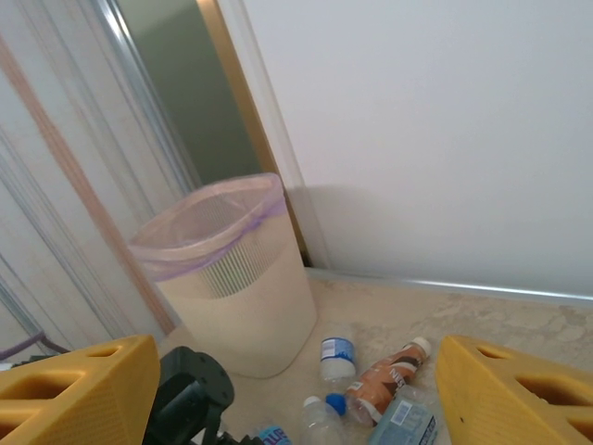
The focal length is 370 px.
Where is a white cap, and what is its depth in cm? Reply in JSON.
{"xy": [419, 340], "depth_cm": 58.1}
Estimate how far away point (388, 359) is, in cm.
54.6
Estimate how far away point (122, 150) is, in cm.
85.9
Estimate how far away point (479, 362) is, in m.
0.074
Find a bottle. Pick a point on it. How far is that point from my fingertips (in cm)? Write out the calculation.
Where the fingertips would meet: pixel (296, 352), depth ≈ 9.4 cm
Bottle: pixel (321, 428), depth ≈ 49.0 cm
Ahead = object depth - fingertip depth = 49.0 - 9.4 = 39.6 cm
Right of the fingertips ≈ 3.7 cm
Down from the fingertips ≈ 24.8 cm
Total distance = sqrt(ahead^2 + right^2 + down^2) = sqrt(39.6^2 + 3.7^2 + 24.8^2) = 46.9 cm
